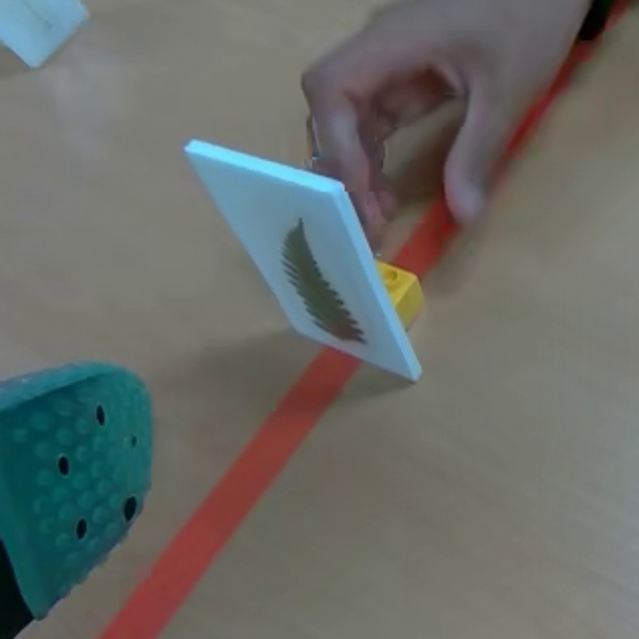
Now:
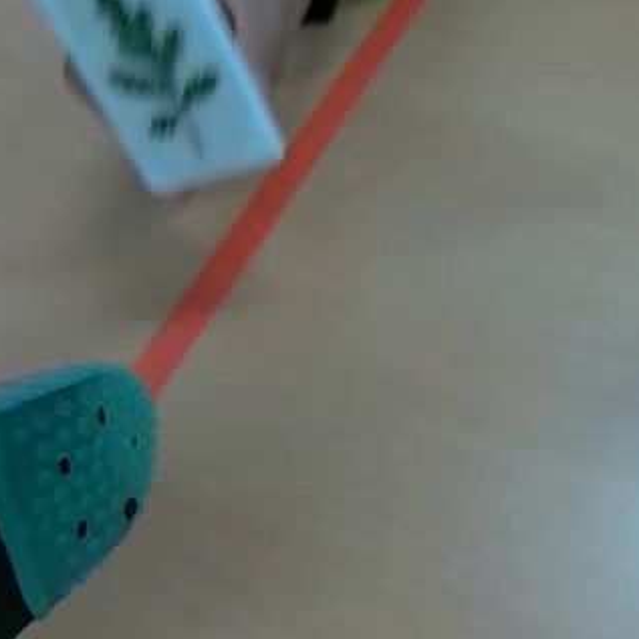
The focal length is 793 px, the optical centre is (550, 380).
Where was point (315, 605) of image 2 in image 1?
[526, 578]
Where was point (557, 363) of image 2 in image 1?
out of view
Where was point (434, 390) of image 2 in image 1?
out of view
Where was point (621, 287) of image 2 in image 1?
out of view
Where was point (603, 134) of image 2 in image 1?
out of view
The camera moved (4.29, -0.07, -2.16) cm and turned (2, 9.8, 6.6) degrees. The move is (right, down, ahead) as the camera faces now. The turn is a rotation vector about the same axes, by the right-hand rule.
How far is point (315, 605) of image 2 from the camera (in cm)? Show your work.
Same point in image 1: (526, 578)
Lens distortion: small
With the camera's turn undone = (526, 578) rotated by (-2, -9.8, -6.6) degrees = (413, 621)
Shift in x = 413 − 315 = 98 px
Pixels from centre = 413 − 550 = -137 px
Depth = (focal length × move right − pixels from centre × move ahead) / shift = (793 × 4.29 − (-137) × (-2.16)) / 98 = (3401.97 − 295.92) / 98 = 3106.05 / 98 = 31.7 cm
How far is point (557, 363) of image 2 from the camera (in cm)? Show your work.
Same point in image 1: out of view, so can't triangulate
Depth ≈ 36.6 cm
